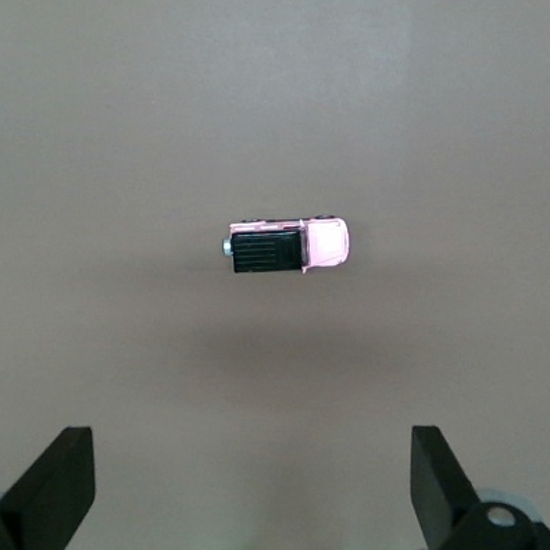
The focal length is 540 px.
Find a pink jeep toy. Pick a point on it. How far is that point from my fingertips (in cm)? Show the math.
Where the fingertips would meet: pixel (253, 434), depth ≈ 16.4 cm
Pink jeep toy: pixel (303, 245), depth ≈ 55.2 cm
Ahead = object depth - fingertip depth = 55.2 - 16.4 = 38.8 cm
Right of the fingertips ≈ 2.6 cm
Down from the fingertips ≈ -4.8 cm
Distance = √(ahead² + right² + down²) = √(38.8² + 2.6² + (-4.8)²) = 39.2 cm
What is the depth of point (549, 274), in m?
0.592
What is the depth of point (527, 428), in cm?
62.4
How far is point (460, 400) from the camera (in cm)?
62.0
